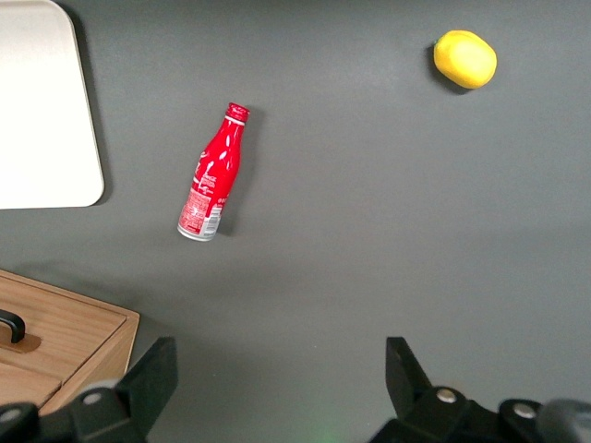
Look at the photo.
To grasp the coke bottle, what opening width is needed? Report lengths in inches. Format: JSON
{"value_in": 1.9}
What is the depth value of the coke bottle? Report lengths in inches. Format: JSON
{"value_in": 17.9}
